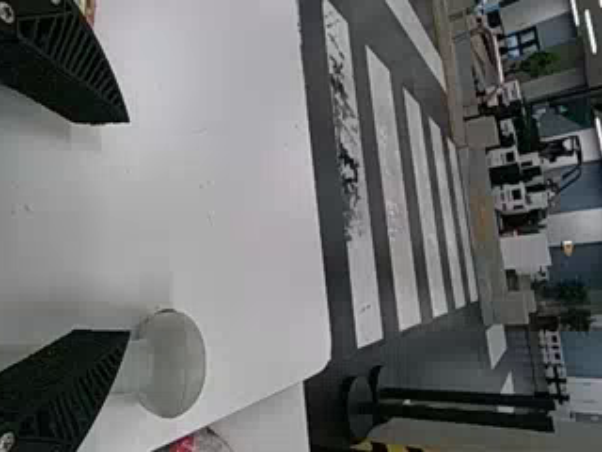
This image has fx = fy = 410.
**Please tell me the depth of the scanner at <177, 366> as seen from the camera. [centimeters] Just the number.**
23.9

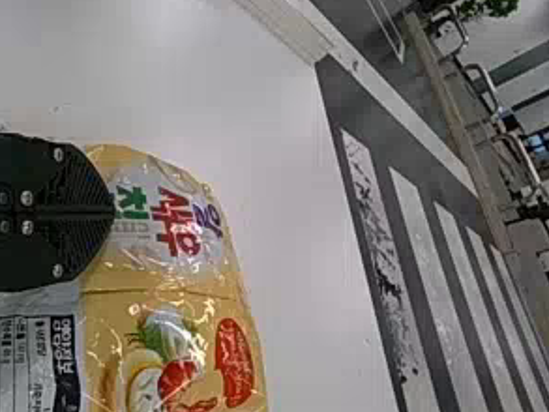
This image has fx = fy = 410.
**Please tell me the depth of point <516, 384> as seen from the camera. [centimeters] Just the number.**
379.2

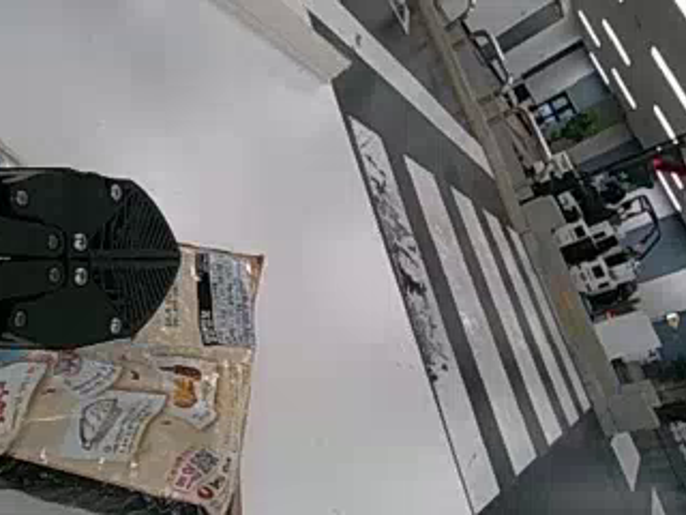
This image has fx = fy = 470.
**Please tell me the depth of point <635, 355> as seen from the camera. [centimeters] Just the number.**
768.9

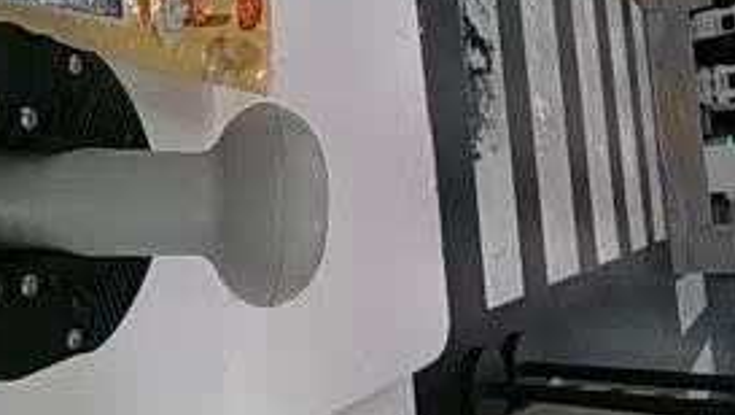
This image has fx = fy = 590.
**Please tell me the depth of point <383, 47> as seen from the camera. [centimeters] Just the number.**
55.0

